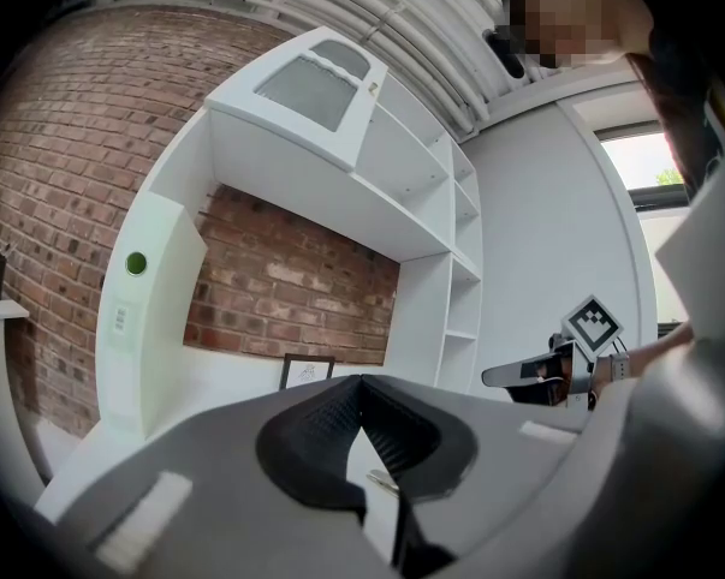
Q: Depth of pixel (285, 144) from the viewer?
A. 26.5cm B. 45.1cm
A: A. 26.5cm
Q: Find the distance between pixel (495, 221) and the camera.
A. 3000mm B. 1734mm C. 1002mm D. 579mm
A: C. 1002mm
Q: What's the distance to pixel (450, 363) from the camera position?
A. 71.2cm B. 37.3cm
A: A. 71.2cm
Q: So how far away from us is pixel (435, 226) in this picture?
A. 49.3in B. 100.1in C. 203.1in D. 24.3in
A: D. 24.3in
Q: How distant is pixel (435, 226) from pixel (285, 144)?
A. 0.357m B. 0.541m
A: B. 0.541m
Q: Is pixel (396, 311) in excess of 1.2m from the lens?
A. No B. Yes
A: A. No
